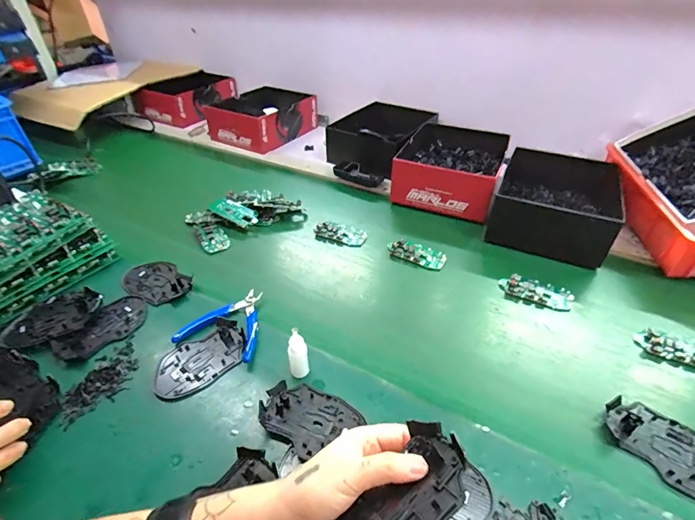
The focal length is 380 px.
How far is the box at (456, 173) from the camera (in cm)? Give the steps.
Endpoints: (394, 157), (497, 180)
Real span ≈ 22.0 cm
Apparent span = sqrt((497 - 394)^2 + (180 - 157)^2) = 106 px
Distance from the camera = focal length * real span / apparent span = 380 * 22.0 / 106 = 78.9 cm
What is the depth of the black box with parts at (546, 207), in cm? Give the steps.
Endpoints: (496, 190), (624, 222)
Real span ≈ 23.6 cm
Apparent span = sqrt((624 - 496)^2 + (222 - 190)^2) = 132 px
Distance from the camera = focal length * real span / apparent span = 380 * 23.6 / 132 = 67.9 cm
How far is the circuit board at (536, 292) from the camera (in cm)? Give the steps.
Endpoints: (498, 281), (573, 302)
Real span ≈ 11.5 cm
Apparent span = sqrt((573 - 498)^2 + (302 - 281)^2) = 78 px
Distance from the camera = focal length * real span / apparent span = 380 * 11.5 / 78 = 56.0 cm
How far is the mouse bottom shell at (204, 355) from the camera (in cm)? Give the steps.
Endpoints: (153, 391), (245, 334)
Real span ≈ 13.4 cm
Apparent span = sqrt((245 - 153)^2 + (391 - 334)^2) = 108 px
Distance from the camera = focal length * real span / apparent span = 380 * 13.4 / 108 = 47.1 cm
